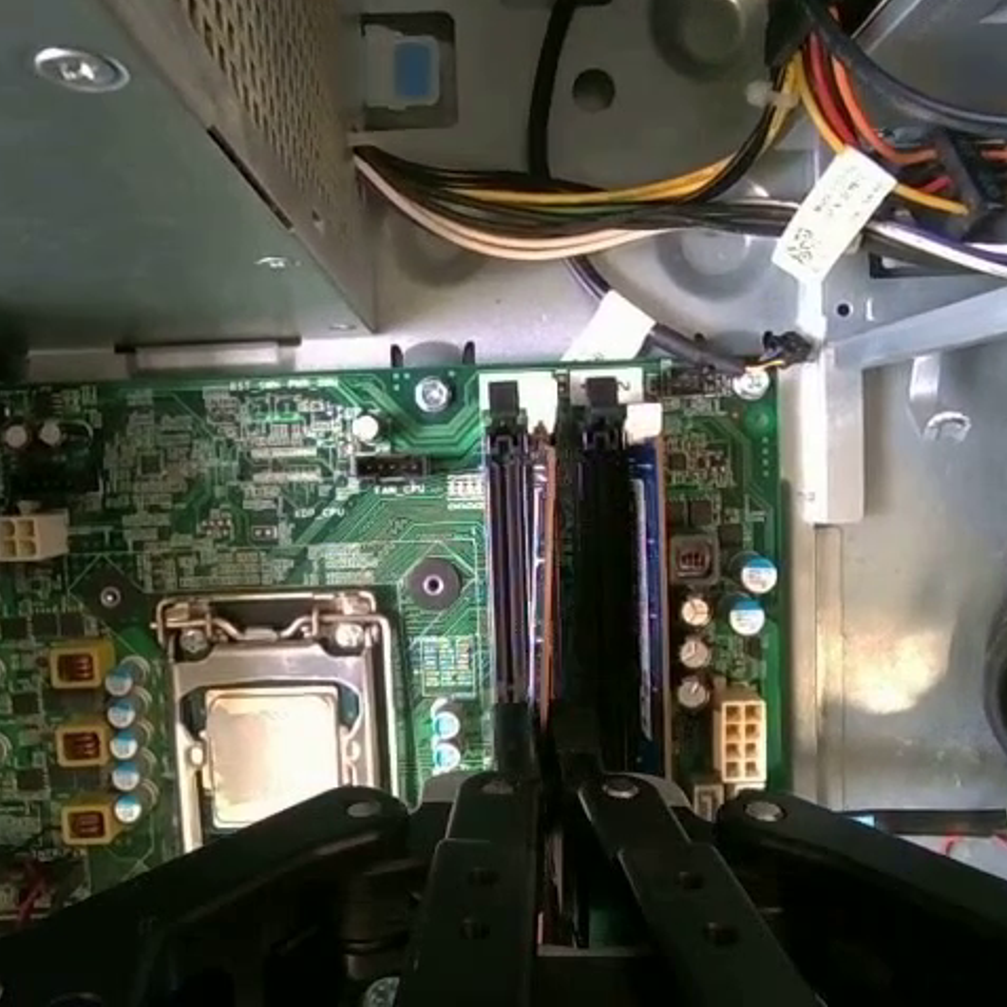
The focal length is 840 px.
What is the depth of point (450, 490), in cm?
19.1
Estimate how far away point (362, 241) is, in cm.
17.5
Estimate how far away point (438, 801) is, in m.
0.12
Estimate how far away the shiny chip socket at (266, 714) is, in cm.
19.3
